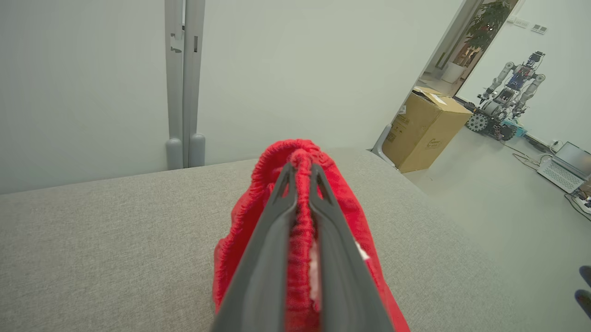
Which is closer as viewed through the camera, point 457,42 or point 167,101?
point 167,101

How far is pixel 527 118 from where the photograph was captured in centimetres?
221.1

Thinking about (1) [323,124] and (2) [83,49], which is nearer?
(2) [83,49]

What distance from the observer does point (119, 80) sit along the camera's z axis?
16.04 inches

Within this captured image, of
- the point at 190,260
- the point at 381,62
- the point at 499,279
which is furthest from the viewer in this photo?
the point at 381,62

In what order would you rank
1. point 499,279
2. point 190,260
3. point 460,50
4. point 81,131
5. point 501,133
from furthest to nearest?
point 460,50 > point 501,133 > point 81,131 > point 499,279 > point 190,260

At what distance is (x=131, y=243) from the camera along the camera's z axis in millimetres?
240

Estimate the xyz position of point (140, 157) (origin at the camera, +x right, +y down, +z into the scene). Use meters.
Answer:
(-0.370, -0.008, 0.538)

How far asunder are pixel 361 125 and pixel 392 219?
2.099ft

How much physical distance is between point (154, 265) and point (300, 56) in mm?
551

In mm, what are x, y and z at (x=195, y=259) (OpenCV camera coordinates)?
(-112, 112, 254)

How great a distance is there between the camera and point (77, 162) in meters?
0.455

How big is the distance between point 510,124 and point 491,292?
2675 millimetres

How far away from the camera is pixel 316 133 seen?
836mm

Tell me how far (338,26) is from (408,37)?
0.967 ft

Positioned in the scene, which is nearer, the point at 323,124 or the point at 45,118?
the point at 45,118

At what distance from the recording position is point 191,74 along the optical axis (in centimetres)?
48.6

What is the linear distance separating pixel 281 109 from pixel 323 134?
23.9 cm

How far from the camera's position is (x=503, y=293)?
0.313m

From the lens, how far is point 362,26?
2.029 feet

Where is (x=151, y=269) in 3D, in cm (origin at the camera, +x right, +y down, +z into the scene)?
(-15.0, 11.5, 23.2)

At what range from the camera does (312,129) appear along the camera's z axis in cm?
81.1

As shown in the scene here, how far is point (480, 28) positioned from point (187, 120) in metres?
4.122
